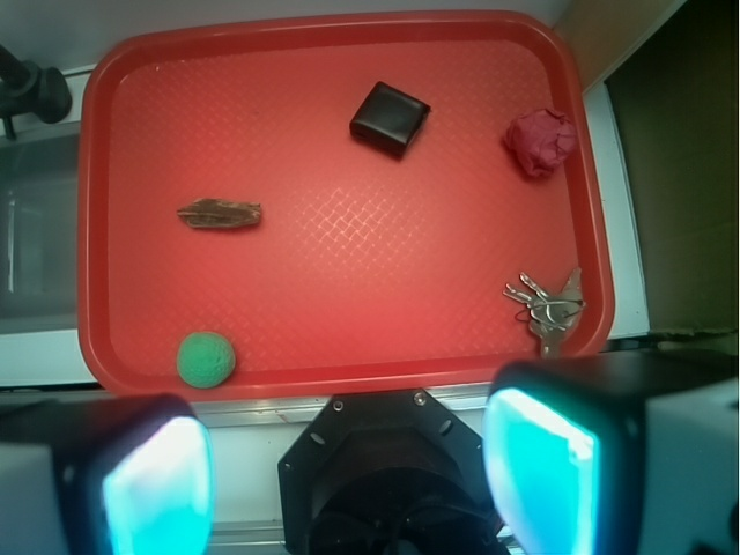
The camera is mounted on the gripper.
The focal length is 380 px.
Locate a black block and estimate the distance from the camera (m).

(389,117), 0.291 m

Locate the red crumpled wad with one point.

(539,141)

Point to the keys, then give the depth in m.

(547,304), 0.291 m

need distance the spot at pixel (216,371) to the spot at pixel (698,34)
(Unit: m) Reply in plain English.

The distance is about 0.410 m.

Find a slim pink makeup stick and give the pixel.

I can't spot any slim pink makeup stick.

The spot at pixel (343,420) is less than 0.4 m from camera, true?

yes

